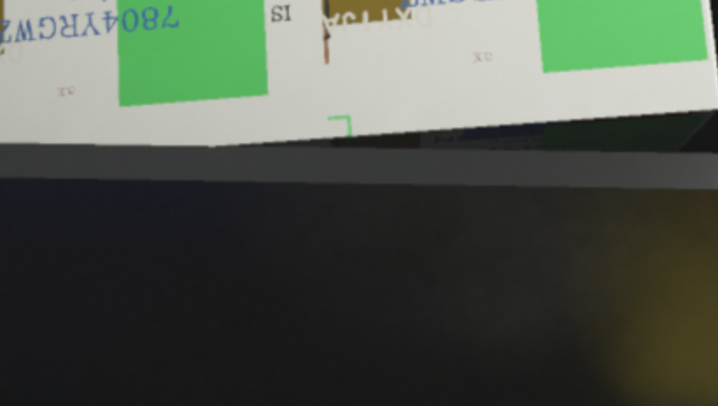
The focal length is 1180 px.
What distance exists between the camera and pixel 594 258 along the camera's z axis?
29.2 cm

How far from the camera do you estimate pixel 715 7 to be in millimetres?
390

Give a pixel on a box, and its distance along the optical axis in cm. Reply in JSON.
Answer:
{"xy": [354, 20], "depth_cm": 32.4}

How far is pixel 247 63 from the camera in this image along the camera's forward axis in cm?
32.4

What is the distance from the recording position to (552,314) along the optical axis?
0.31 metres

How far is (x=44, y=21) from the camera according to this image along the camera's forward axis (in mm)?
330

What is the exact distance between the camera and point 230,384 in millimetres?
347

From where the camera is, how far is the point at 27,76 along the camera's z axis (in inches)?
12.88

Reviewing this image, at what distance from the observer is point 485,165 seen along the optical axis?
0.27m
